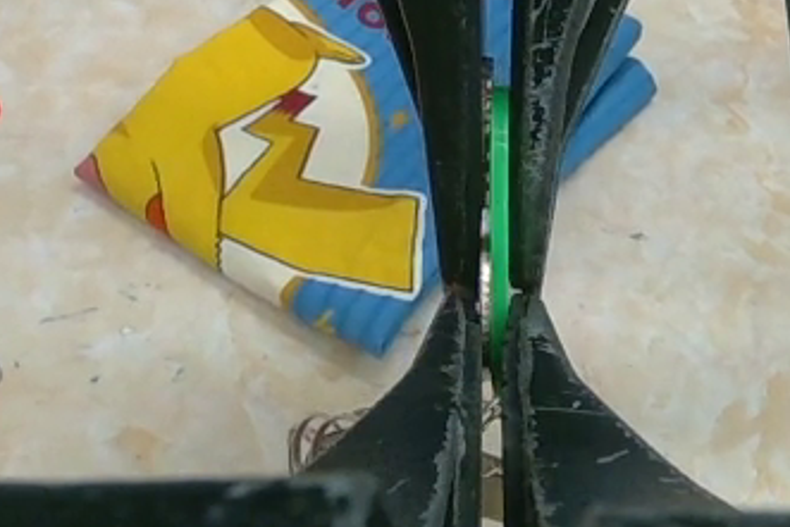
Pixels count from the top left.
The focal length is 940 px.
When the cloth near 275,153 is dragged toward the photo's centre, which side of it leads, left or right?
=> Right.
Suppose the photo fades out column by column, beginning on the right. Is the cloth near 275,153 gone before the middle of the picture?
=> No.
